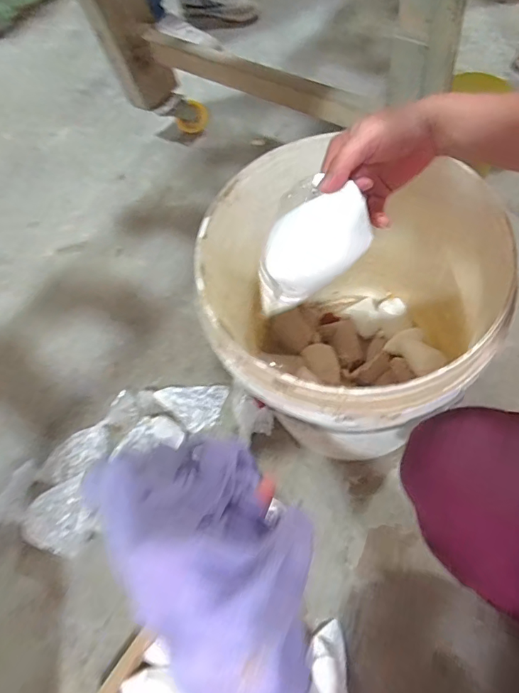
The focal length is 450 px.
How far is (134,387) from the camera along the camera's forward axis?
80.3 centimetres

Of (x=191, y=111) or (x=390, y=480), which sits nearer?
(x=390, y=480)

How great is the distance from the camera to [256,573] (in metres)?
0.262

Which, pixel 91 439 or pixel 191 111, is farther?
pixel 191 111

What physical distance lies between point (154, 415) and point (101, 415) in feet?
0.297

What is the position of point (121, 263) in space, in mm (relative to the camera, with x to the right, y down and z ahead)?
(-267, -170, 906)

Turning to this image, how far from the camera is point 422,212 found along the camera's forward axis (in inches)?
20.93

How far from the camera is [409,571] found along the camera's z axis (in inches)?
24.63

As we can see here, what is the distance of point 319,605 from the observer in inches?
24.81

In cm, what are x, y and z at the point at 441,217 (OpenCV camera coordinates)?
(22.4, -15.8, 51.4)

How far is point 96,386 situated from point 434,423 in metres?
0.590

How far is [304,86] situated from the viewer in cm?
71.7

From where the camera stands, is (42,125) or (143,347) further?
(42,125)

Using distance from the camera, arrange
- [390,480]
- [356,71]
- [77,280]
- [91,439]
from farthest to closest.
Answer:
1. [356,71]
2. [77,280]
3. [91,439]
4. [390,480]

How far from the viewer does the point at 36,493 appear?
74.9cm

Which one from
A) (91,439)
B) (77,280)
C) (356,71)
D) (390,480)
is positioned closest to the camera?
(390,480)

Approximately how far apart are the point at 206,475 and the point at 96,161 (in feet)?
3.095

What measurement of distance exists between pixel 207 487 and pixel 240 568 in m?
0.078

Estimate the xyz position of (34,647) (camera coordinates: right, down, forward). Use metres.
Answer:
(-0.279, 0.371, 0.689)

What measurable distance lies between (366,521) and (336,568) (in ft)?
0.225

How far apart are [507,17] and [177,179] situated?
1.004m

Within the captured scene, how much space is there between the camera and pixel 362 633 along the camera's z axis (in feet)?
1.999

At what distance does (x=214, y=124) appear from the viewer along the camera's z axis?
1008mm
